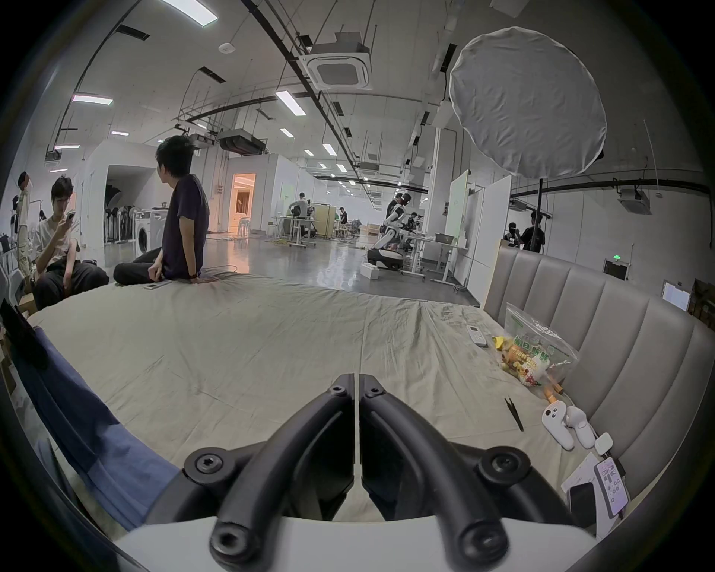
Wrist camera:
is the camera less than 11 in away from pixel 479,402 No
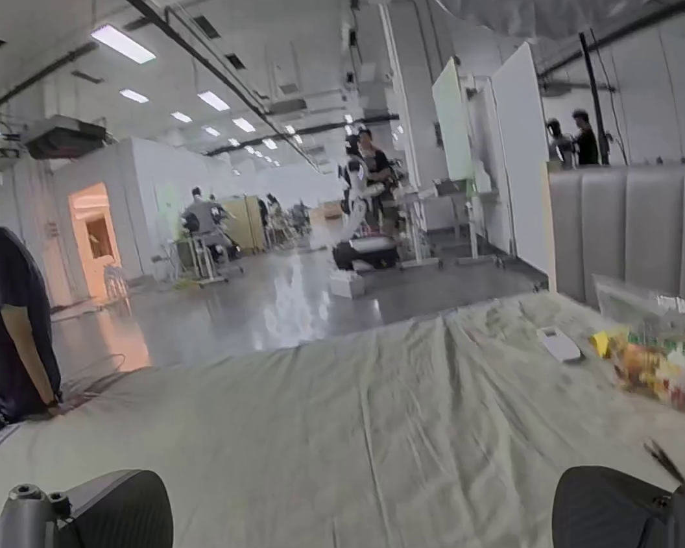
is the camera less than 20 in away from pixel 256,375 No
